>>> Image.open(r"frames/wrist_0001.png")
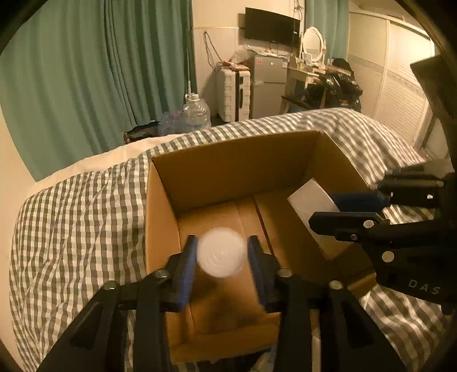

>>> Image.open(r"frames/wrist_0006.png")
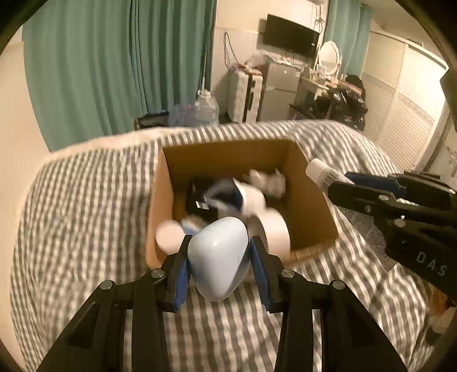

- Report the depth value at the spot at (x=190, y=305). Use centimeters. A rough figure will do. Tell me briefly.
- The depth is 22cm.
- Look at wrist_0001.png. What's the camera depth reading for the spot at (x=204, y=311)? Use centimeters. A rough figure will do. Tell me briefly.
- 18cm.
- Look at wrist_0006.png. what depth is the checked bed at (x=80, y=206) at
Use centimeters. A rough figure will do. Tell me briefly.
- Estimated at 29cm.
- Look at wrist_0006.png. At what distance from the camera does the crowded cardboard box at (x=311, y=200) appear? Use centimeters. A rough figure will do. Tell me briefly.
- Approximately 24cm.
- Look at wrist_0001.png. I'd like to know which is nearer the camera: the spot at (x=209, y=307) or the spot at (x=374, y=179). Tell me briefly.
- Closer: the spot at (x=209, y=307)
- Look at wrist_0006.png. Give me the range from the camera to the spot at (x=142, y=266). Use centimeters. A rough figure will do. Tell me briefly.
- Somewhere near 24cm.
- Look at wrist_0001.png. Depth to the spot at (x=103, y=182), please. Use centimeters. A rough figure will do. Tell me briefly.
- Estimated at 29cm.
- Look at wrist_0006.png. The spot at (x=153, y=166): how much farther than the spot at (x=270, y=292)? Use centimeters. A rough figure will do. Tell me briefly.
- Around 31cm, I think.
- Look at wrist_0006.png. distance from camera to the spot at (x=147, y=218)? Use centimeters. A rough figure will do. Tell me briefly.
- Its depth is about 30cm.
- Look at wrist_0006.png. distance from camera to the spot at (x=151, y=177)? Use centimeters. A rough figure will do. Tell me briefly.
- Estimated at 36cm.
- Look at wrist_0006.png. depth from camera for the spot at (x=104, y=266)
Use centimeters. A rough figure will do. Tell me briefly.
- 23cm from the camera.
